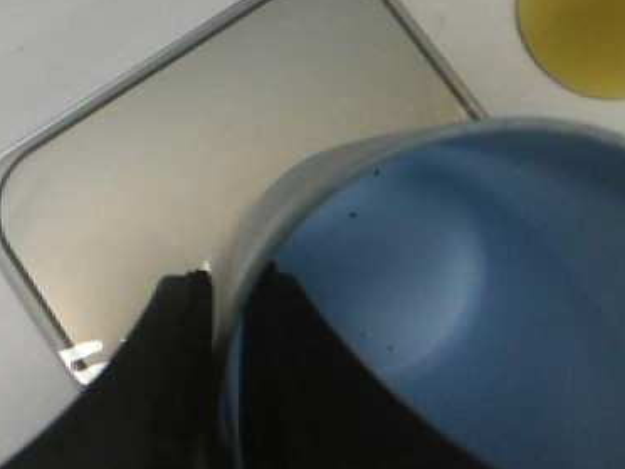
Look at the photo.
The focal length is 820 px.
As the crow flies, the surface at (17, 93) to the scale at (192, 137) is 0.074 m.
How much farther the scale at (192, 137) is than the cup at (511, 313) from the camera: 0.054 m.
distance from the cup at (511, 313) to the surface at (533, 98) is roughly 0.136 m
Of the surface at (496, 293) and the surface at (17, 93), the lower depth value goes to the surface at (496, 293).
